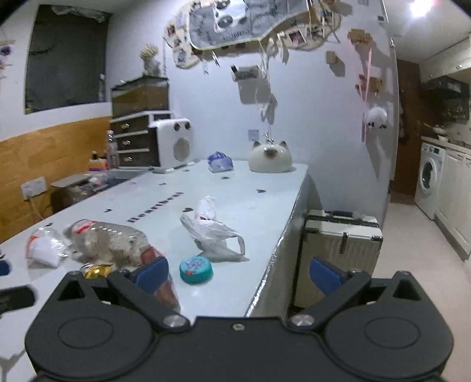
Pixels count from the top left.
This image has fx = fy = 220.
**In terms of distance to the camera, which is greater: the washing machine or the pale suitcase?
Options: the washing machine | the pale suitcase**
the washing machine

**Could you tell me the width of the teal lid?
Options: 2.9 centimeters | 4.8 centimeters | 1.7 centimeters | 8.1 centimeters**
4.8 centimeters

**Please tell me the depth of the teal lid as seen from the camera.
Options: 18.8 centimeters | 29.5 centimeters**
29.5 centimeters

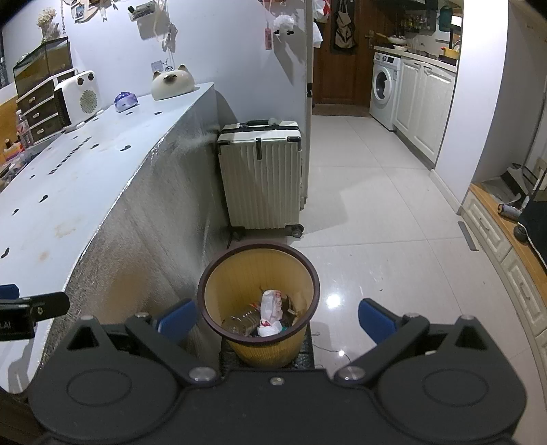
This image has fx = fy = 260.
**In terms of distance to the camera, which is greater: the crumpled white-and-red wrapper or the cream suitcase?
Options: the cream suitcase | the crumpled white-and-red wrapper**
the cream suitcase

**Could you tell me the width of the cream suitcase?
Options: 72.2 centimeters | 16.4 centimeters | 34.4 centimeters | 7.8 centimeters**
34.4 centimeters

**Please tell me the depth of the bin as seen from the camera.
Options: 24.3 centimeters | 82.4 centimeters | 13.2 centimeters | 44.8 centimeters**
44.8 centimeters

